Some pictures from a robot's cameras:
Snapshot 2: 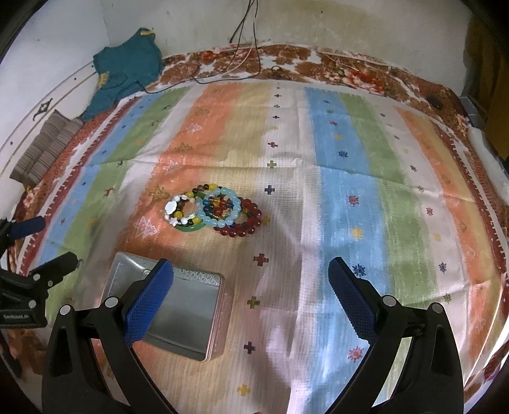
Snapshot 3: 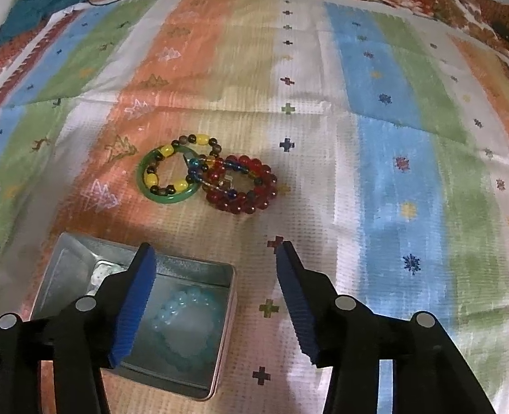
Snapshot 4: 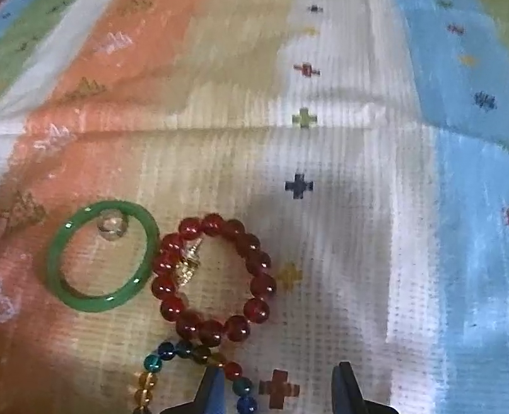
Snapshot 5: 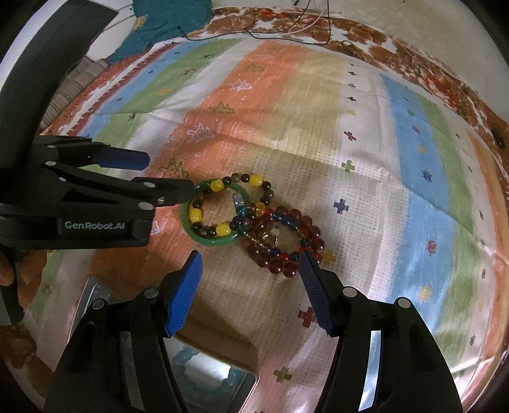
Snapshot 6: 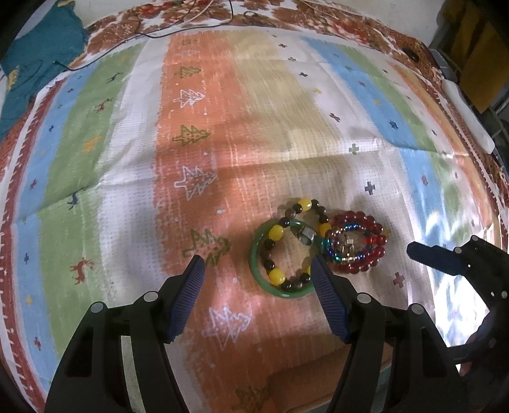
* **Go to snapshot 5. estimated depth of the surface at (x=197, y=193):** 20.3 centimeters
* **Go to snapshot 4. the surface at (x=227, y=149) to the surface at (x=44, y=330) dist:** 15.7 centimeters
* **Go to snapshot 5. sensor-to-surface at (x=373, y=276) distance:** 15.8 centimeters
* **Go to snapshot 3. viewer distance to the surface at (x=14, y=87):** 36.9 centimeters
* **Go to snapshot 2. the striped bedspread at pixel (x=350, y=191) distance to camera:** 29.9 centimeters
